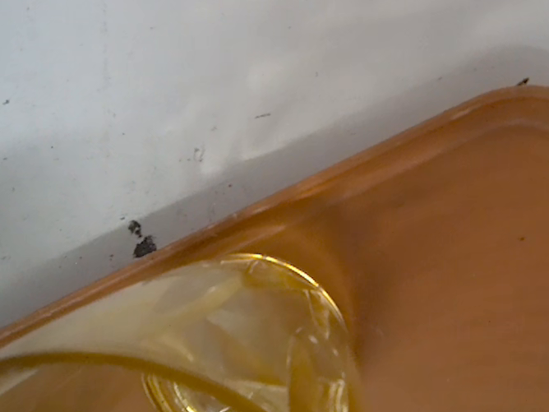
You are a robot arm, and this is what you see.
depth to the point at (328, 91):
6.9 inches
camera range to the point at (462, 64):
6.4 inches
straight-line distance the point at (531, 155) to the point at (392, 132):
1.7 inches
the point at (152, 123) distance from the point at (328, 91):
2.3 inches
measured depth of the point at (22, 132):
7.9 inches
